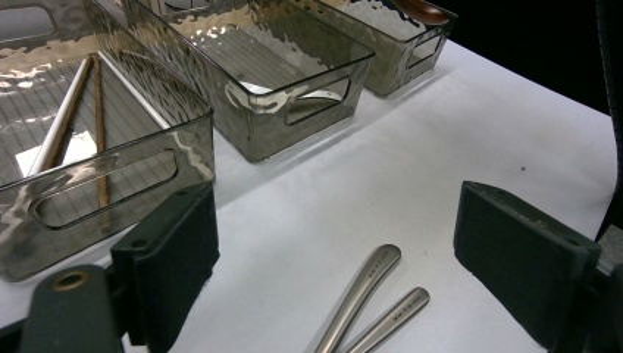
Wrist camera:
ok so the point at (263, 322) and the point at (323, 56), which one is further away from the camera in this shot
point at (323, 56)

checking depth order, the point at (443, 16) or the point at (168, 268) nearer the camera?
point at (168, 268)

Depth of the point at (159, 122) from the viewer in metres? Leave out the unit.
0.308

